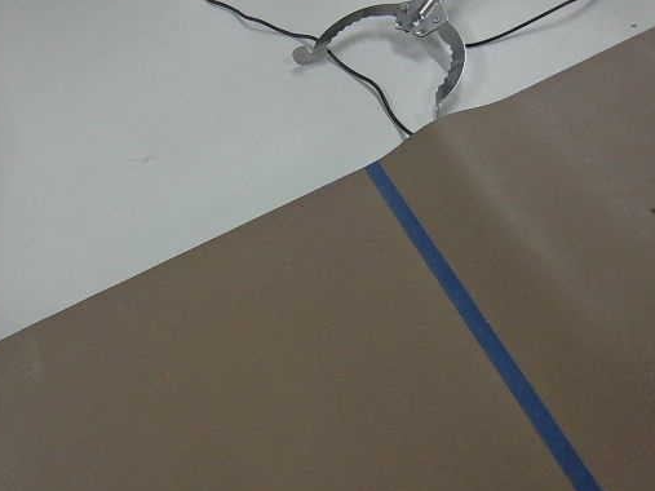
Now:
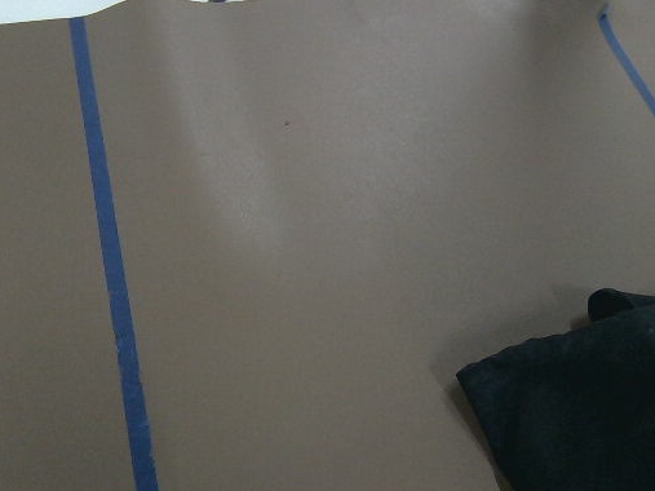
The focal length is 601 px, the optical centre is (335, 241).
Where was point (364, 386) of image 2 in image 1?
out of view
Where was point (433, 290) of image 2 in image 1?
out of view
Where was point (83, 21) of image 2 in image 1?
[380, 166]
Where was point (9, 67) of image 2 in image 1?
[332, 240]
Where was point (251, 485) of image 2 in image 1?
out of view
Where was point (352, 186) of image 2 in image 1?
out of view
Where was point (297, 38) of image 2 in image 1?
[609, 109]
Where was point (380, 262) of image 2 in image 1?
out of view
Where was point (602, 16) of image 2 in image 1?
out of view
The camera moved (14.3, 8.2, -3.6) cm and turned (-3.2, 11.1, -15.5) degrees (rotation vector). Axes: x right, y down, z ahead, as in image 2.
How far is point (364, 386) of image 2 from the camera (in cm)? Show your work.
Same point in image 1: out of view, so can't triangulate
Depth by eye ≈ 32.3 cm
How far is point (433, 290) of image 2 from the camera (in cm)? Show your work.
Same point in image 1: out of view, so can't triangulate
Depth by eye ≈ 35.6 cm
